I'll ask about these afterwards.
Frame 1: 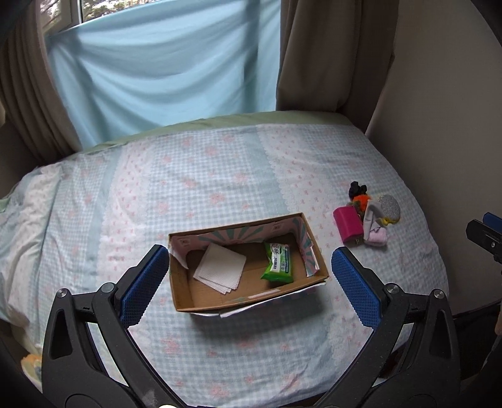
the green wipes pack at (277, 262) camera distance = 419 millimetres
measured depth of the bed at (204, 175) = 617 millimetres
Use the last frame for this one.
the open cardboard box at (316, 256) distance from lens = 388 millimetres
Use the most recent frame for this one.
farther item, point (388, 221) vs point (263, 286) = point (388, 221)
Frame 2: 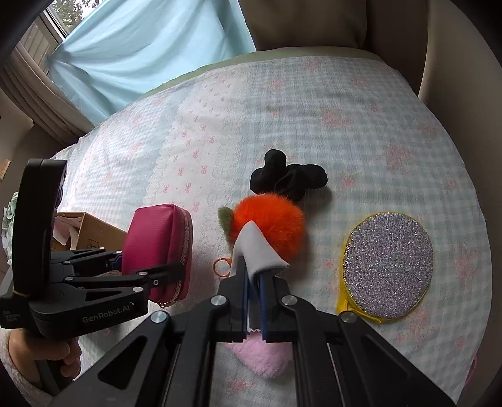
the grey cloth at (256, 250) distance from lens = 112 millimetres
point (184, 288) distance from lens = 164 millimetres
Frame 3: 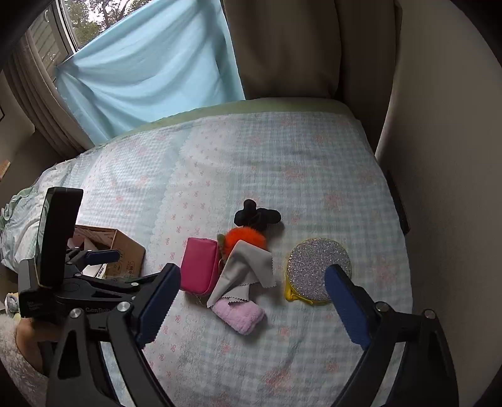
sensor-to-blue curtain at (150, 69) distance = 667 millimetres
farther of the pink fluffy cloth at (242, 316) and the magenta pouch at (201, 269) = the magenta pouch
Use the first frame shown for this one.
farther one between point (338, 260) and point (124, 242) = point (124, 242)
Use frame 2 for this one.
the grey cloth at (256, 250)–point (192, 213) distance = 167 millimetres
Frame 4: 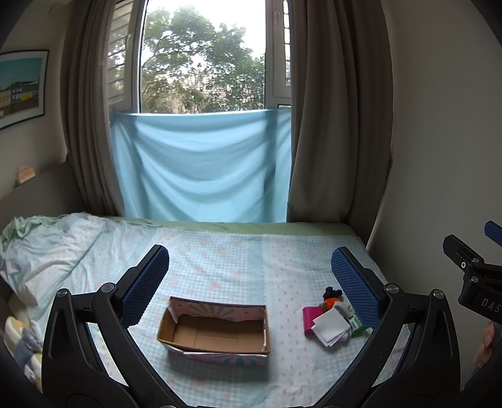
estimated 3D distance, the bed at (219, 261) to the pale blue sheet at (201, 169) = 611 millimetres
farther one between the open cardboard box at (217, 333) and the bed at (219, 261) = the bed
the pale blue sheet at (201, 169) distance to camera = 1192 millimetres
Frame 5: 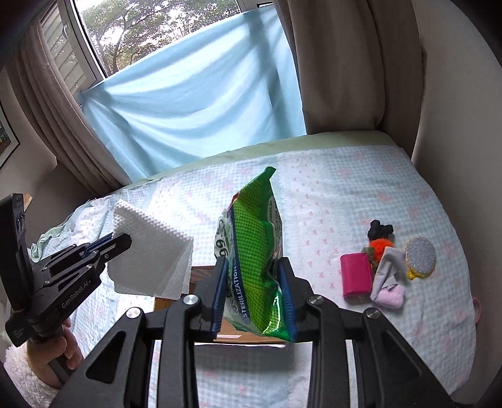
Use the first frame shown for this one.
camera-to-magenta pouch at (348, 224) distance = 487 millimetres
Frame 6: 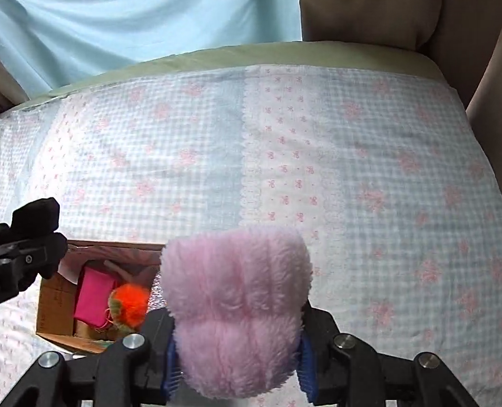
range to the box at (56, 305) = 397 millimetres
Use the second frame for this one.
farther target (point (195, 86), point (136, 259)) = point (195, 86)
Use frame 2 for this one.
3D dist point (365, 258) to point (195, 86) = 529 millimetres
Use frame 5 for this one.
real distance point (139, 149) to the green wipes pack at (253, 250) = 1303 millimetres
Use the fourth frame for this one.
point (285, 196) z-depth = 1245 millimetres
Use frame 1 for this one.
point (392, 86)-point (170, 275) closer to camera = point (170, 275)
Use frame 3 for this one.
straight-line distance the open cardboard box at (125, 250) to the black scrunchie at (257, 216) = 275 millimetres
